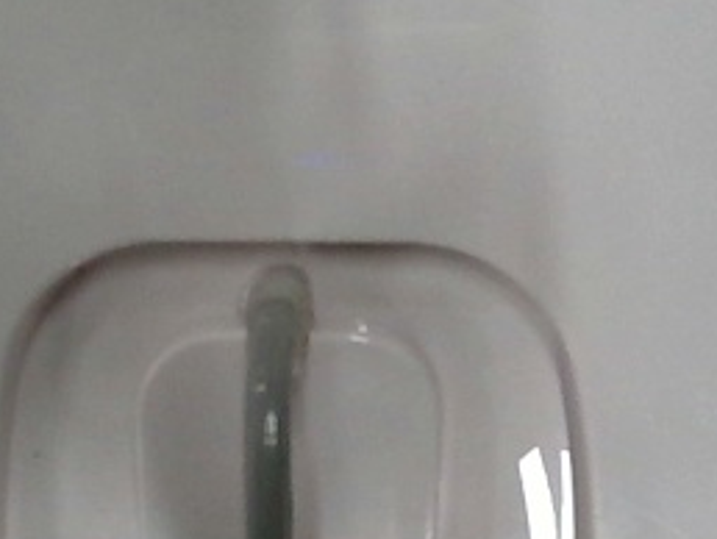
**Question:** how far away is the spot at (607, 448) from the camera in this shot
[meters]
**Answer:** 0.169 m

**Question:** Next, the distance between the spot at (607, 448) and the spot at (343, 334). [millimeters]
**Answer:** 45 mm

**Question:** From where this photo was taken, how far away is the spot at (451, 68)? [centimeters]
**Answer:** 15.7 cm

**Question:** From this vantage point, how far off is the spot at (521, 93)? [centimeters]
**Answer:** 15.8 cm

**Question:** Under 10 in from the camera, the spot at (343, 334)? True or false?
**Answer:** true

